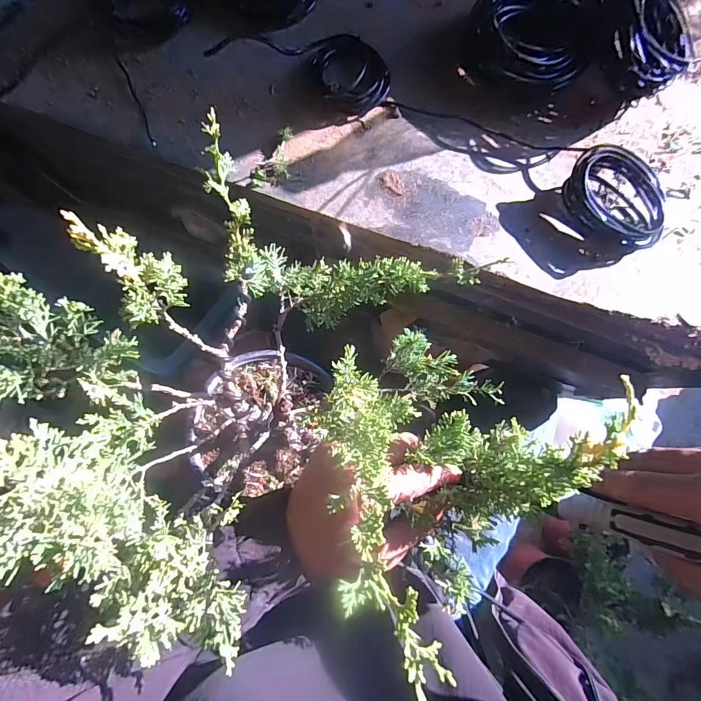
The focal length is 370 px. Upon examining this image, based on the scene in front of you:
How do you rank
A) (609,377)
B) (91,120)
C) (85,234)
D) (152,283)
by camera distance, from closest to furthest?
(85,234), (152,283), (91,120), (609,377)

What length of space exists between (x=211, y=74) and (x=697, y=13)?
0.46 metres

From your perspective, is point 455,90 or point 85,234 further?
point 455,90

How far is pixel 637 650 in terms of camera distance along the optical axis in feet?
2.76

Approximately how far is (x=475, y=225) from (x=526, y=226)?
1.73 inches

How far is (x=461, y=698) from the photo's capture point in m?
0.23

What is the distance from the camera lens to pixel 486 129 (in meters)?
0.33

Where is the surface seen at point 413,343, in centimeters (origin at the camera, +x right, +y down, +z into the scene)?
(5.6, -0.6, 32.8)

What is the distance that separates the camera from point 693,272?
0.31 m

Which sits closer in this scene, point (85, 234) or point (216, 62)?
point (85, 234)

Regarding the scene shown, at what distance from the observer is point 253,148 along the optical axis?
318mm

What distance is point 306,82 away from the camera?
0.33 metres

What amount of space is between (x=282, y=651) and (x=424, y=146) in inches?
15.47

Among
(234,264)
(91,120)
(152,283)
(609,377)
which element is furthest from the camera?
(609,377)

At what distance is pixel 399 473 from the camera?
230 millimetres

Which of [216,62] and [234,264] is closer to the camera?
[234,264]

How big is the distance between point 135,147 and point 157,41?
10.2cm

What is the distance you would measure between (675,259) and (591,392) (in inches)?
6.21

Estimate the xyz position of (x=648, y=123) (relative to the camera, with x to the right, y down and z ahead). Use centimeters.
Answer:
(26.7, -20.4, 33.1)

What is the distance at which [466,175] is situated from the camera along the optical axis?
32.3cm

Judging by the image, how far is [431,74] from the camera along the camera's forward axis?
33.3cm

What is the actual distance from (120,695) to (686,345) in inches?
17.59

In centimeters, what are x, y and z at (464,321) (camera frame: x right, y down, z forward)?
(11.7, -3.0, 37.8)
